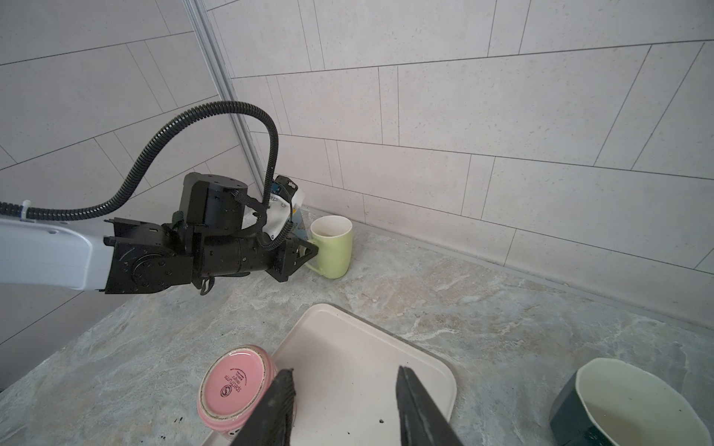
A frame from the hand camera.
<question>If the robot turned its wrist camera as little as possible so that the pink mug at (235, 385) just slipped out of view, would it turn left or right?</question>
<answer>Right</answer>
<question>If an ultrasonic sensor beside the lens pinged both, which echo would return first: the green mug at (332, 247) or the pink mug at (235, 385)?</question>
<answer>The pink mug</answer>
